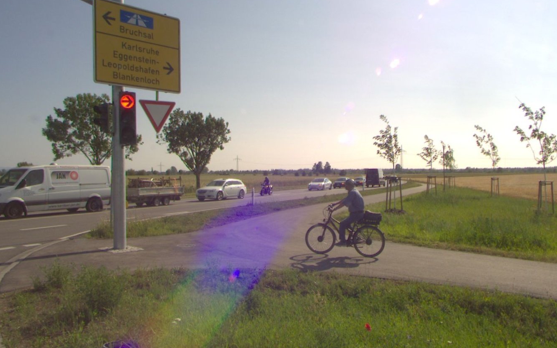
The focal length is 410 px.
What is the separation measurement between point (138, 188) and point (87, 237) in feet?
41.0

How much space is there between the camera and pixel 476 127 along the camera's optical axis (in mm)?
36791

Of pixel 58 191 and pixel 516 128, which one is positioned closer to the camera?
pixel 58 191

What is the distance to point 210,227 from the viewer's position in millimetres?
14525

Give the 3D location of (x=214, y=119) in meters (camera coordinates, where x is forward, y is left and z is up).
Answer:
(48.75, 7.50, 6.21)

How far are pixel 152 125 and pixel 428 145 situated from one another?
89.2ft

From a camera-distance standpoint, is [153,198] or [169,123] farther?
[153,198]

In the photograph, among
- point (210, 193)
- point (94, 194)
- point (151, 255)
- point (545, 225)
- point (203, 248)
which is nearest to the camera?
point (151, 255)

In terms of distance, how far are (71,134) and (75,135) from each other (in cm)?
58

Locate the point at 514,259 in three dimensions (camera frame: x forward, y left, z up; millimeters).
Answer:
(9485, -5525, -1930)

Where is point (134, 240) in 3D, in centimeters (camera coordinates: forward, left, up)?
(1091, 379, -168)

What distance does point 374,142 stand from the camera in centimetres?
2159

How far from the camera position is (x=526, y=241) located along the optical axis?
10771 millimetres

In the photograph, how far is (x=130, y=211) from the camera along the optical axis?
1278 centimetres

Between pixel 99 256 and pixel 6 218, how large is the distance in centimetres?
1178

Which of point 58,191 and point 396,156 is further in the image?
point 396,156

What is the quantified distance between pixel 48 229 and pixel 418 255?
36.2 feet

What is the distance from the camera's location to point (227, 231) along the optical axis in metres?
13.2

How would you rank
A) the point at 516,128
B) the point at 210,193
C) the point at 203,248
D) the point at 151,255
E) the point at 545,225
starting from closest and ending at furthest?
the point at 151,255 → the point at 203,248 → the point at 545,225 → the point at 516,128 → the point at 210,193

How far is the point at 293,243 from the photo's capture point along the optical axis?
11009mm

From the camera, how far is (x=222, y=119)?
50.4 meters

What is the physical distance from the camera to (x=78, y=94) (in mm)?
38569

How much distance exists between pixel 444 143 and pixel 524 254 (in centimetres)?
3895
